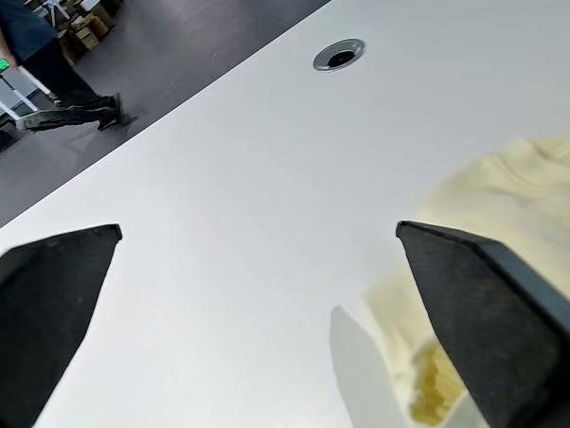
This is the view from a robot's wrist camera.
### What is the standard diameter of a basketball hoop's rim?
18 inches (about 46 cm)

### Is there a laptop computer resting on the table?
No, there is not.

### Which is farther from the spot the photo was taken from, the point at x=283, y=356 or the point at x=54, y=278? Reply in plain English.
The point at x=283, y=356.

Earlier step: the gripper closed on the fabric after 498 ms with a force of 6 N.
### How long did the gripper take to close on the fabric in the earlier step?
498 ms

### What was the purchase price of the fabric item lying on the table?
The photo cannot tell.

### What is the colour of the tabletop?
The tabletop is white.

